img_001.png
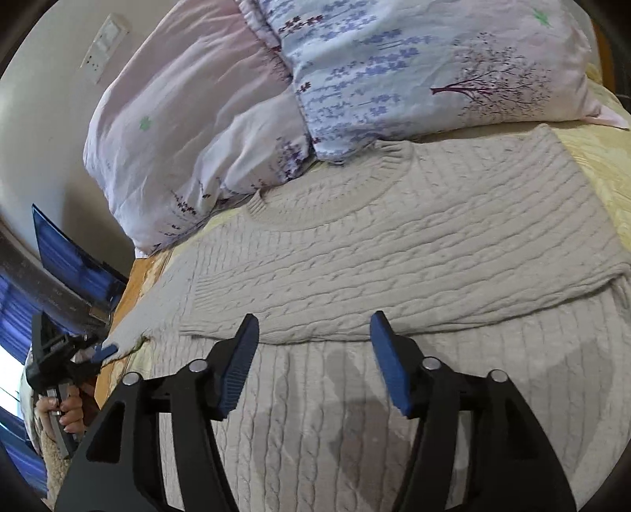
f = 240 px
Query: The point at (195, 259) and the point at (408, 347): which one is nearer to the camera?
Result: the point at (408, 347)
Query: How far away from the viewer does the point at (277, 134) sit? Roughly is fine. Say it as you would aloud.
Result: two hundred seventy-four millimetres
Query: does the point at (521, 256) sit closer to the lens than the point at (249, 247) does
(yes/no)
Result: yes
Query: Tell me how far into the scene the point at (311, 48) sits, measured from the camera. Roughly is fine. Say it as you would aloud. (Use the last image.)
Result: one hundred eighty-four millimetres
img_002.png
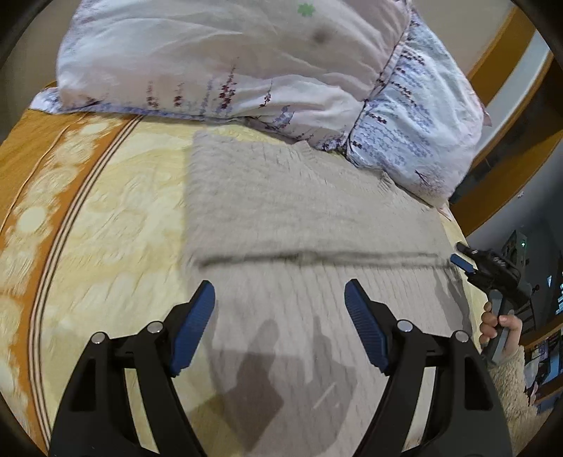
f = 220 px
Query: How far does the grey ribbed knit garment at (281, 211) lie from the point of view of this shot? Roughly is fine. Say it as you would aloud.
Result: two hundred twenty-two millimetres
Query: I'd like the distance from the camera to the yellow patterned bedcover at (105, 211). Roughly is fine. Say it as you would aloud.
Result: one hundred forty-four millimetres
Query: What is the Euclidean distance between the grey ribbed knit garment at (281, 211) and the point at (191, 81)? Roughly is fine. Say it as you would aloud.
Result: one hundred ninety-six millimetres
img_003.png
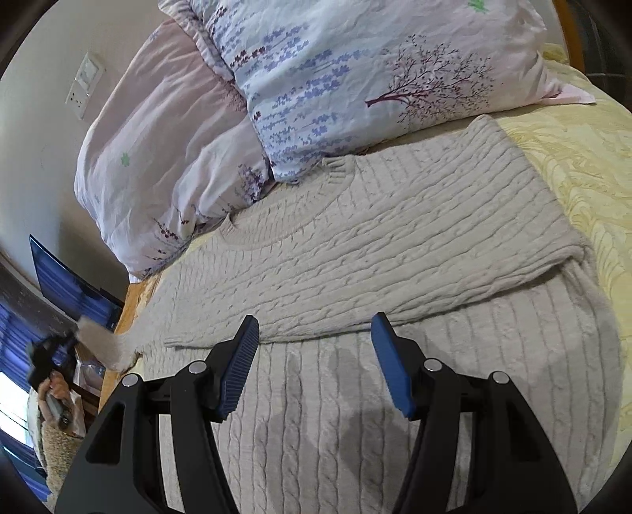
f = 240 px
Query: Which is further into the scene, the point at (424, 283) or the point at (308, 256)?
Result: the point at (308, 256)
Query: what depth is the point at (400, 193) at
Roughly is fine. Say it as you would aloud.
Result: one hundred eighty-nine millimetres
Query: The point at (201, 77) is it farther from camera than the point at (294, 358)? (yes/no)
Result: yes
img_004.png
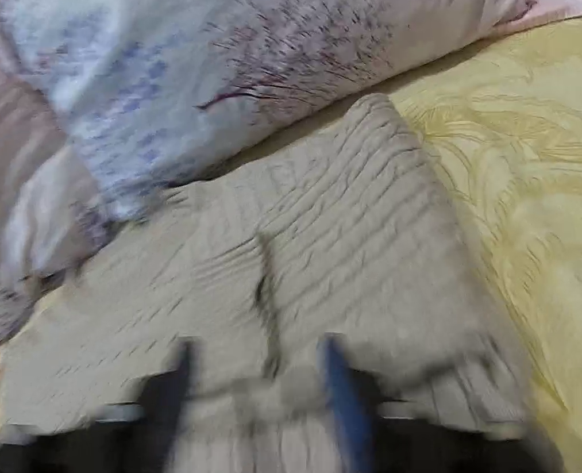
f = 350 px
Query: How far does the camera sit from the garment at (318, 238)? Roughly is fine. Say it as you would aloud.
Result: one hundred eighty-three millimetres
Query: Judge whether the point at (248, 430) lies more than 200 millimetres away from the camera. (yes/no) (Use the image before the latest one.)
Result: no
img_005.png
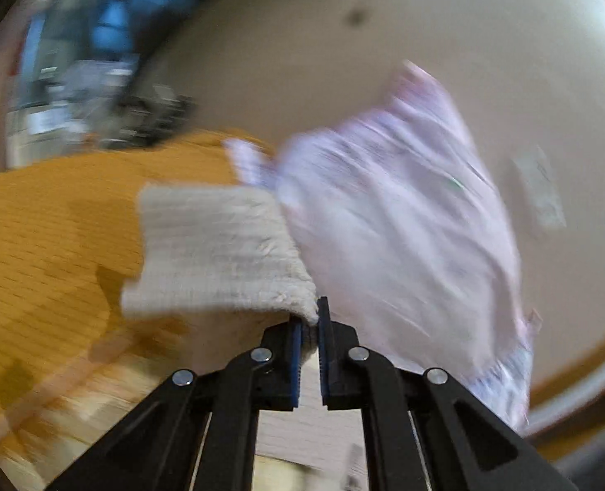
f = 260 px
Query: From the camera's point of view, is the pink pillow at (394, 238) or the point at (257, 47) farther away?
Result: the point at (257, 47)
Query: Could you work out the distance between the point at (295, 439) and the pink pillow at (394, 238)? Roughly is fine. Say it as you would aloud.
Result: two hundred seventy-two millimetres
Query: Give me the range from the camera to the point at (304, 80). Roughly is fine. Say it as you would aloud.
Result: four hundred twenty-three millimetres
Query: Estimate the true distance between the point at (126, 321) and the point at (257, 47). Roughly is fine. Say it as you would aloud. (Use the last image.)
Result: five hundred fifty-seven millimetres
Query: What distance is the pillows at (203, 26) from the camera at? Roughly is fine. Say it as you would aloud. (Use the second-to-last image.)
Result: one hundred ninety-one millimetres
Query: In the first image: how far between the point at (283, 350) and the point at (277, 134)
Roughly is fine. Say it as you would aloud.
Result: two hundred forty-five millimetres
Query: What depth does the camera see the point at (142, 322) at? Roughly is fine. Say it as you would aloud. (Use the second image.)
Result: one hundred fifteen millimetres
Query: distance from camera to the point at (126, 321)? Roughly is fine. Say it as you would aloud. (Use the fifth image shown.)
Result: one hundred fifty-three millimetres
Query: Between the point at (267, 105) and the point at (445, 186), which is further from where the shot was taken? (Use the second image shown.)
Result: the point at (445, 186)
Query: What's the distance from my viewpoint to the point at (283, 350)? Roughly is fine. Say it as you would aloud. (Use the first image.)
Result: one hundred seventy-one millimetres
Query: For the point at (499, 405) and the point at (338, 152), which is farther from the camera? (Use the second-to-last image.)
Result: the point at (338, 152)
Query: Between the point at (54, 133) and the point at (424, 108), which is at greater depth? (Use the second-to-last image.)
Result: the point at (54, 133)
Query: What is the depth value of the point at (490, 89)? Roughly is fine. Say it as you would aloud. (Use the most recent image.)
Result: three hundred nine millimetres
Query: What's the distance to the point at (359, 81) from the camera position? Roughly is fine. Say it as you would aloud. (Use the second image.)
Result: two hundred seventy-eight millimetres
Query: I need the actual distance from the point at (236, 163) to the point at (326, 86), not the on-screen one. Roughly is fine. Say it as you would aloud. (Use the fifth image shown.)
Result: two hundred thirty-eight millimetres
